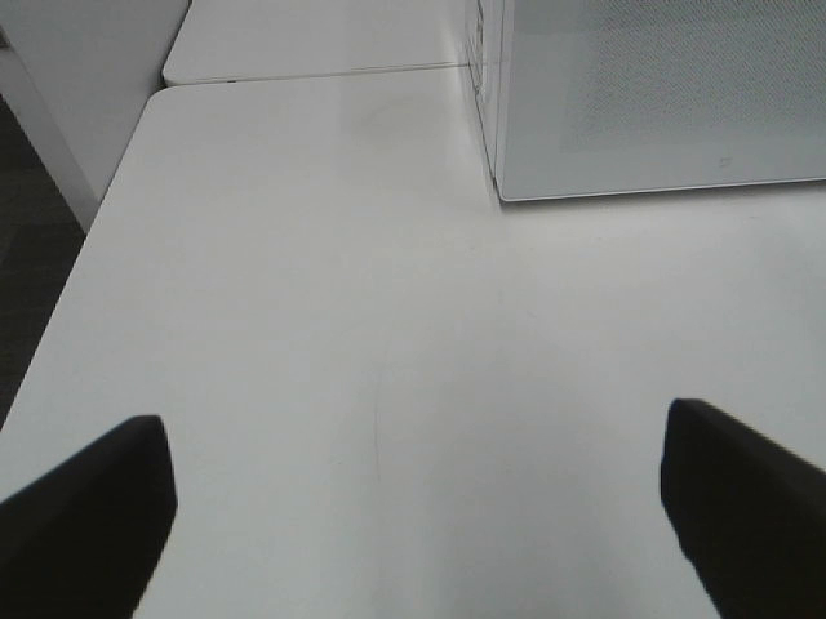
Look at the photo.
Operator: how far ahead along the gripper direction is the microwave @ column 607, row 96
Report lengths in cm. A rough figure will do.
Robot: Looking down the gripper's axis, the fingertips are behind the microwave @ column 607, row 96 by 36 centimeters.
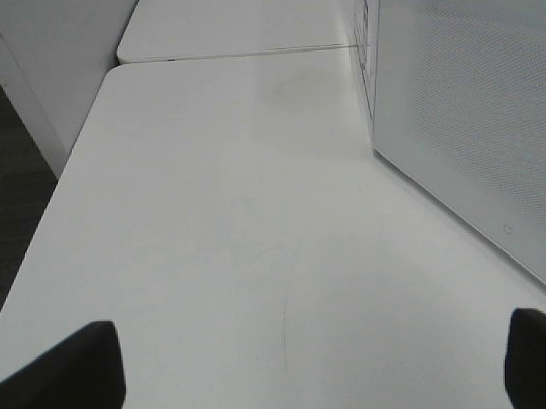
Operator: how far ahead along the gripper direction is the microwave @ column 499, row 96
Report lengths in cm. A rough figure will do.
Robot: Looking down the gripper's axis, the fingertips are behind the microwave @ column 499, row 96 by 25 centimeters.
